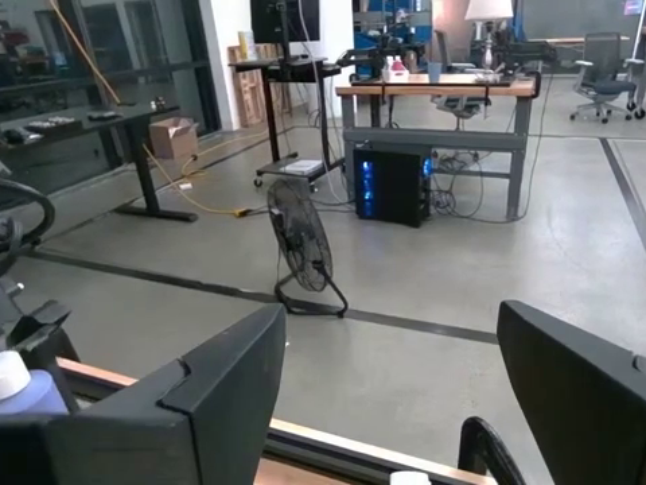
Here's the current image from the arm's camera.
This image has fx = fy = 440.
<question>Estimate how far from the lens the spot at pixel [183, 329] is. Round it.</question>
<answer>About 206 centimetres.</answer>
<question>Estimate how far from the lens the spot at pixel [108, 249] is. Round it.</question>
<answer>About 287 centimetres.</answer>
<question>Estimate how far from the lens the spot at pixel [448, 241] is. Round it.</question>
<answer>About 260 centimetres.</answer>
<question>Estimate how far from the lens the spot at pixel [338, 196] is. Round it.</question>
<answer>About 341 centimetres.</answer>
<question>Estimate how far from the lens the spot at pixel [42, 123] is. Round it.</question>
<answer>About 235 centimetres.</answer>
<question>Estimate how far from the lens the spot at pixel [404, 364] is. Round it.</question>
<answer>About 171 centimetres.</answer>
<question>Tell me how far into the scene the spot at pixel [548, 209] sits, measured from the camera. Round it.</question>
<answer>287 centimetres.</answer>
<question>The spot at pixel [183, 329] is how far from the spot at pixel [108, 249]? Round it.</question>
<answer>About 114 centimetres.</answer>
